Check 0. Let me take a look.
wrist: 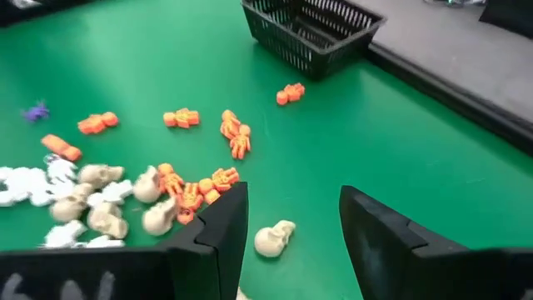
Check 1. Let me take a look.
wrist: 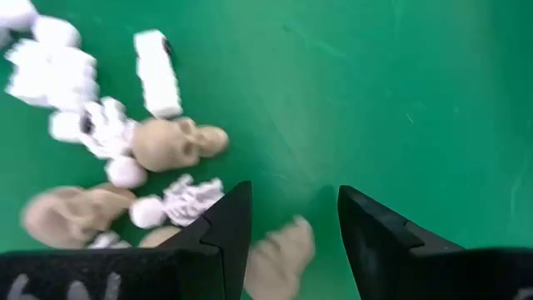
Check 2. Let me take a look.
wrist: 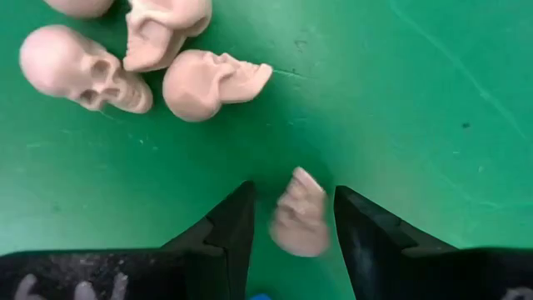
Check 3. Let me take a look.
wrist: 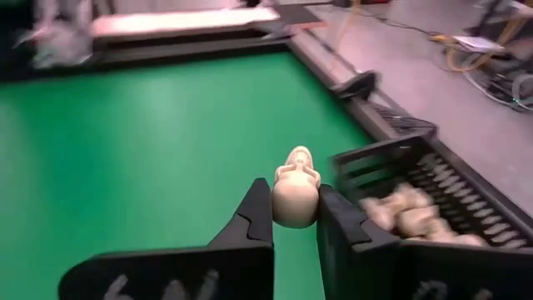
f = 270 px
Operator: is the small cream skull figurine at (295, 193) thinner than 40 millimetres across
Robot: Yep.
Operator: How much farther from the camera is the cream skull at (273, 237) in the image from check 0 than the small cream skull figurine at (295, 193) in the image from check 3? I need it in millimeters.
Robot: 102 millimetres.
